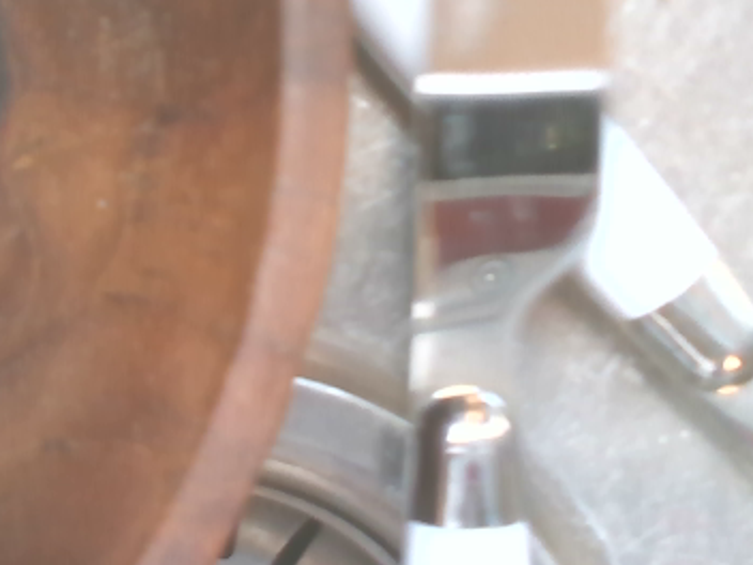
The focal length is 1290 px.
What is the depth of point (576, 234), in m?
0.15
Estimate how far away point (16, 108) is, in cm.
15.9
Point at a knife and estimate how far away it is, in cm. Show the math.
Location: (510, 82)
Edges: (418, 208), (593, 211)
Size in pixels = sqrt((593 - 418)^2 + (211 - 208)^2) = 175 px
Physical size ≈ 2.0 cm
Distance from the camera = focal length * physical size / size in pixels = 1290 * 2.0 / 175 = 14.7 cm
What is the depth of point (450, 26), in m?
0.15
